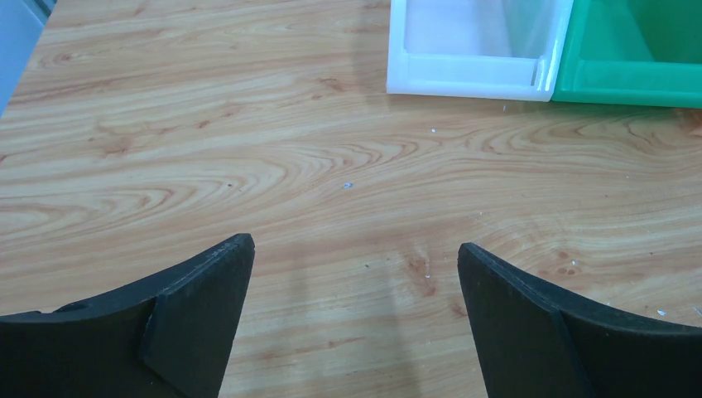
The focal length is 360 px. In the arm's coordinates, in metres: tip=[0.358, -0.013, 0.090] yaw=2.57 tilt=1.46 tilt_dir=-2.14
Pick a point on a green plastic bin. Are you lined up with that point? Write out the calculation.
Green plastic bin: at (632, 49)
Spot straight below the gripper: (364, 305)
Offset right in the picture ≈ 0.242 m
Offset up in the picture ≈ 0.228 m
Picture right, in the arm's axes = (cos(yaw), sin(yaw)) = (cos(2.57), sin(2.57)) = (-0.841, 0.541)
Picture up, in the arm's axes = (-sin(yaw), cos(yaw)) = (-0.541, -0.841)
Move = offset right * picture right + offset up * picture up = 0.242 * (-0.841, 0.541) + 0.228 * (-0.541, -0.841) = (-0.327, -0.061) m
Target = tip + move = (0.358, -0.013) + (-0.327, -0.061) = (0.031, -0.074) m
Length of the move = sqrt((-0.327)^2 + (-0.061)^2) = 0.333 m
Lined up (within 0.02 m)? 0.333 >= 0.02, so no
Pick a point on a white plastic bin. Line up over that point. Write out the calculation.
White plastic bin: at (507, 61)
Spot straight below the gripper: (364, 305)
Offset right in the picture ≈ 0.104 m
Offset up in the picture ≈ 0.157 m
Picture right, in the arm's axes = (cos(yaw), sin(yaw)) = (cos(2.57), sin(2.57)) = (-0.841, 0.541)
Picture up, in the arm's axes = (-sin(yaw), cos(yaw)) = (-0.541, -0.841)
Move = offset right * picture right + offset up * picture up = 0.104 * (-0.841, 0.541) + 0.157 * (-0.541, -0.841) = (-0.172, -0.076) m
Target = tip + move = (0.358, -0.013) + (-0.172, -0.076) = (0.186, -0.089) m
Length of the move = sqrt((-0.172)^2 + (-0.076)^2) = 0.188 m
Already lined up (within 0.02 m)? 0.188 >= 0.02, so no
